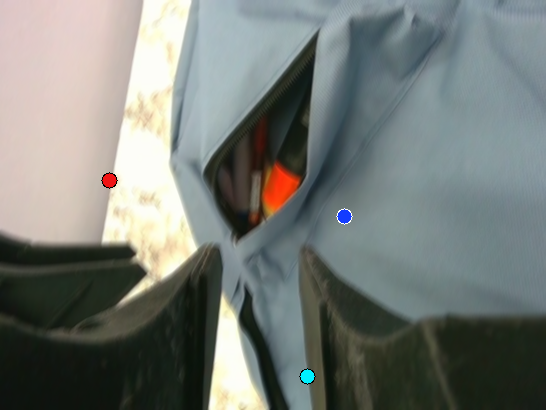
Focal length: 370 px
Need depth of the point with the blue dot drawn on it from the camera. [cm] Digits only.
23.8
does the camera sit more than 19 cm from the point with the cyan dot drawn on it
yes
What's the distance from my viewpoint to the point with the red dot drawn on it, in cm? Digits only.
70.5
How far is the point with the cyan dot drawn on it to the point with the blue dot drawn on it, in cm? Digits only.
12.8
